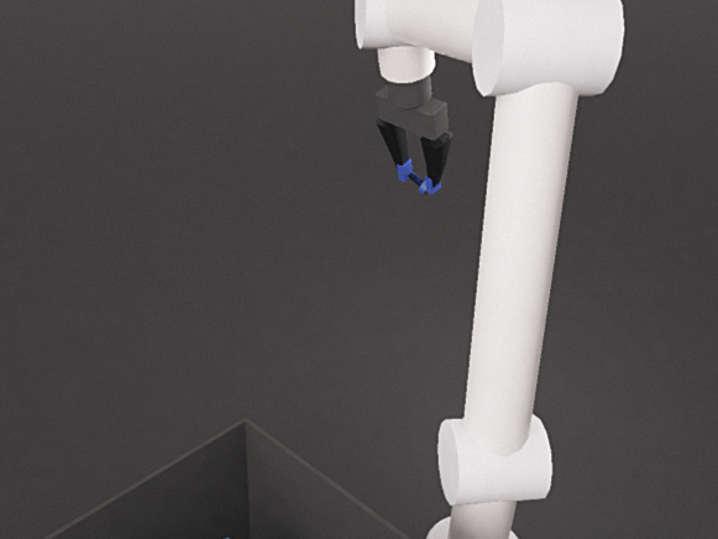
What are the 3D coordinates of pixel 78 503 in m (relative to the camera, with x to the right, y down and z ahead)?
(-0.318, 0.266, 0.885)

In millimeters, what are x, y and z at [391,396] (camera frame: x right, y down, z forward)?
(44, 173, 1074)

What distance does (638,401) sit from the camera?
3.574 feet

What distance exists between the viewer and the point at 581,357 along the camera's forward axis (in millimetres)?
1170

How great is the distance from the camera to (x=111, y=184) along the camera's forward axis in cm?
161.0

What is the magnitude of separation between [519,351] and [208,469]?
317 millimetres

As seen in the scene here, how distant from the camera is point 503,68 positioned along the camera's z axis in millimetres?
565

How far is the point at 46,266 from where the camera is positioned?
1.326m

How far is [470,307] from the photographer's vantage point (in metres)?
1.276

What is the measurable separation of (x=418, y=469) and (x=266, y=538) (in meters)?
0.219

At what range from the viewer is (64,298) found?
1245mm

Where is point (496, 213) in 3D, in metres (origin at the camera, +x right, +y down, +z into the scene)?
(0.109, -0.044, 0.632)

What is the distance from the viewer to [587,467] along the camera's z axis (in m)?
0.972

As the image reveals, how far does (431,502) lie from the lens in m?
0.911

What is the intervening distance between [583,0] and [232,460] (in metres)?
0.515
